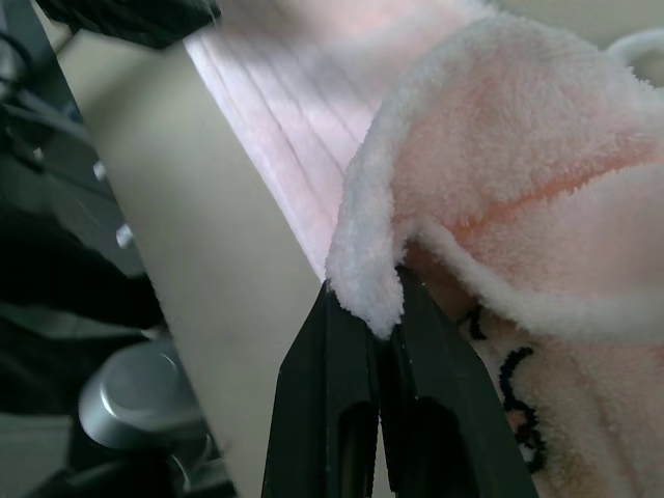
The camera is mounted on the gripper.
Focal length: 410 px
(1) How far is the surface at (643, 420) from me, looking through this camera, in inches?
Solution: It's roughly 3.0 inches from the lens.
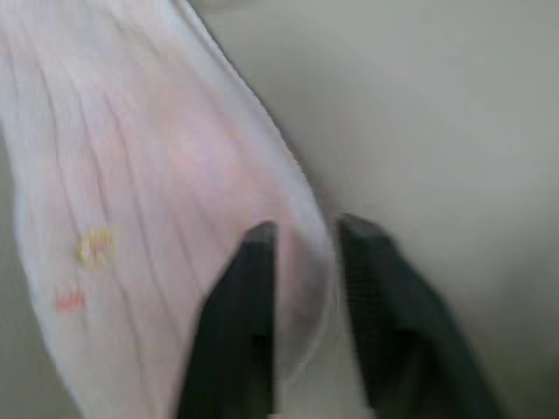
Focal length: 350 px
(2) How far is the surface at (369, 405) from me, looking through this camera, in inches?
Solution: It's roughly 3.0 inches from the lens.
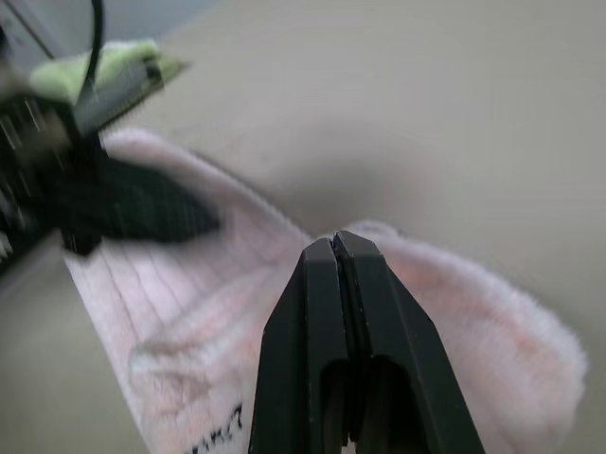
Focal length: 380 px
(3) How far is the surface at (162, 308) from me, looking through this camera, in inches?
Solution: It's roughly 7.6 inches from the lens.
